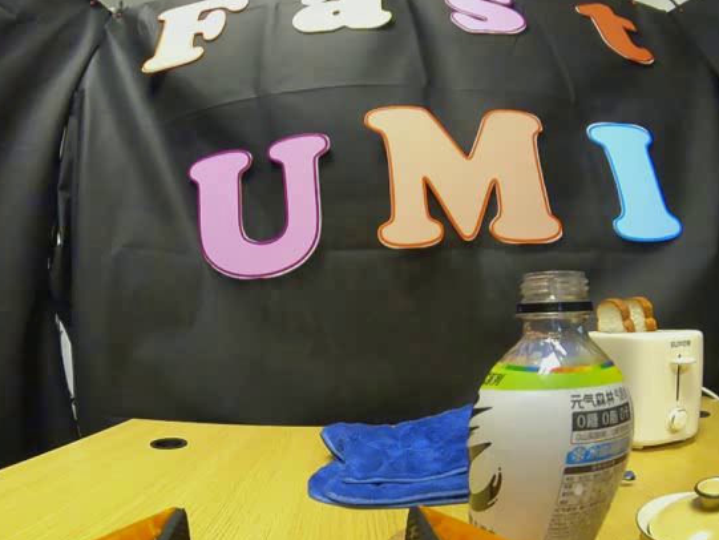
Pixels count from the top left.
> Tell me the distance from the viewpoint to the spot at [642, 253]. Answer in centimeters.
roughly 70.8 centimeters
> Please tell me the depth of the spot at [274, 307] as seen from the camera. Answer in centimeters.
roughly 74.0 centimeters
> the camera and the spot at [271, 462] less than 80 centimeters apart? True or false?
true
> What distance separates the spot at [112, 339] from the camera (centimeters)?
roughly 71.6 centimeters
